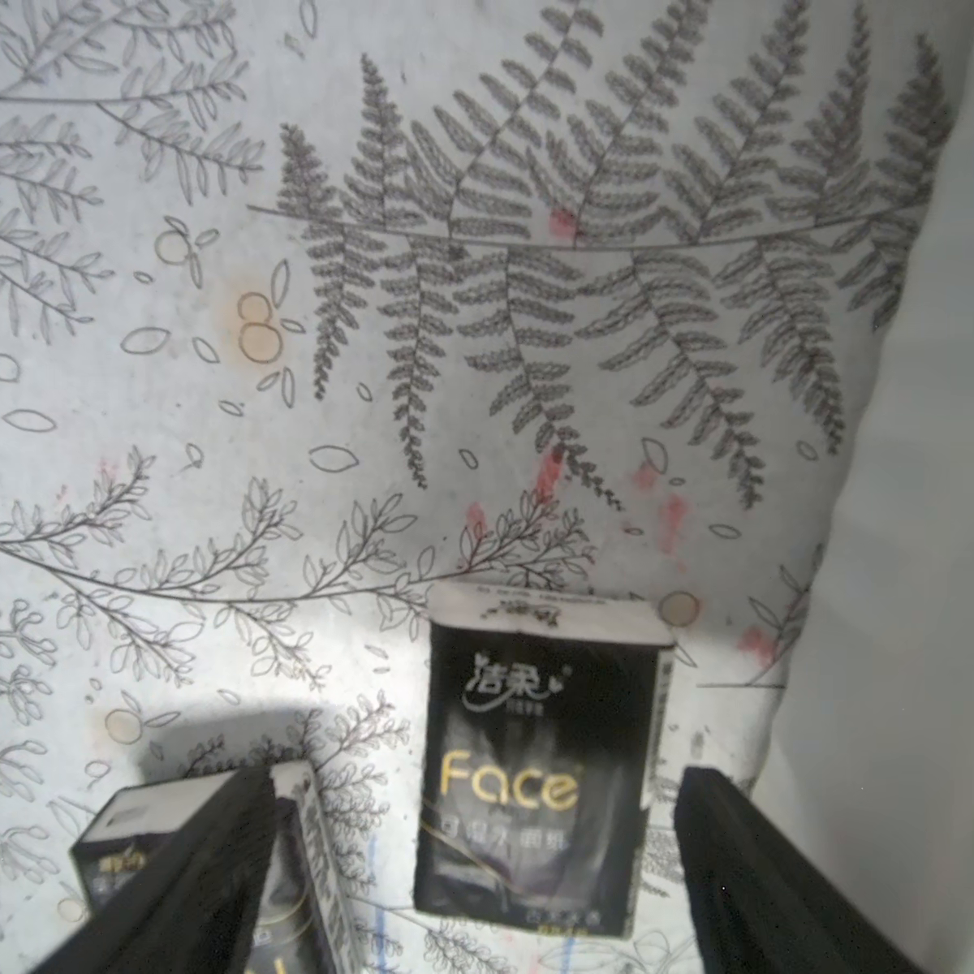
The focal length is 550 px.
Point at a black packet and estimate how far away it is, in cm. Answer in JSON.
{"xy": [550, 671], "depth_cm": 10.1}
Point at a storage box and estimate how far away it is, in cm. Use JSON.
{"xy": [307, 941], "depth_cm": 11.7}
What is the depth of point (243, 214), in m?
0.110
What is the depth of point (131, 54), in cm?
10.5
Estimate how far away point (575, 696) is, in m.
0.102
